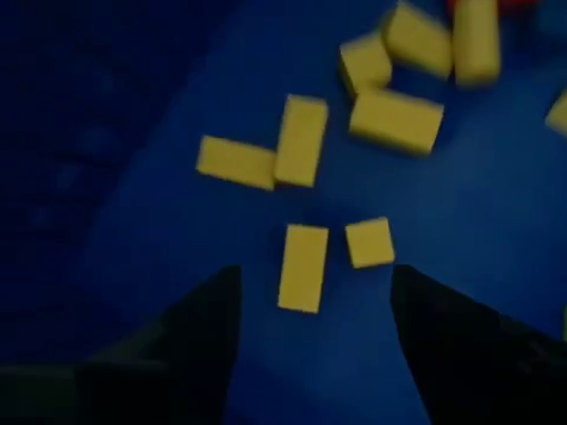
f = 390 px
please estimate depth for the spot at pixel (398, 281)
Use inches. around 4.0 in
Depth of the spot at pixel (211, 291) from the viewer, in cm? around 8.6 cm
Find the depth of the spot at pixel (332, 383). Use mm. around 300 mm
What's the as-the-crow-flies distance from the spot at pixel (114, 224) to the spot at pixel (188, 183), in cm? around 7.1 cm
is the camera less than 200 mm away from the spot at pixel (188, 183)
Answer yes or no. no
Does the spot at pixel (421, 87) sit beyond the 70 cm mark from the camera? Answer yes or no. no
